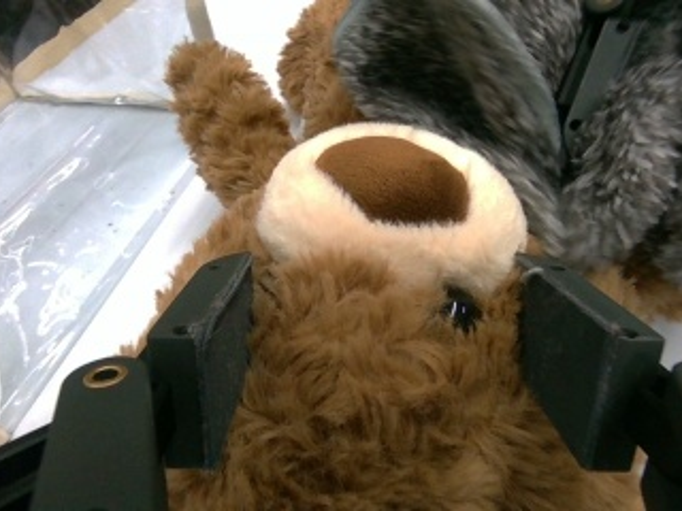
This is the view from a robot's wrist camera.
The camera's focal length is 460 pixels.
**What's the distance between the spot at pixel <229, 488> and the spot at pixel <356, 473>? [centimetres] No need to be exact. Just the number.**
2

**Note to self: check how much farther the spot at pixel <15, 122> is from the camera than the spot at pixel <356, 473>. [centimetres] No need to be exact. Just the number.**
27

**what is distance of the spot at pixel <229, 488> to the camera
[centimetres] No need to be exact. Just the number.**
8

**Find the distance between the spot at pixel <45, 314> and the camera. [centimetres] No need to be exact. Just the number.**
23

**What's the z-distance of the spot at pixel <9, 490> from the camera? [centimetres] No need to be exact. Just the number.**
6

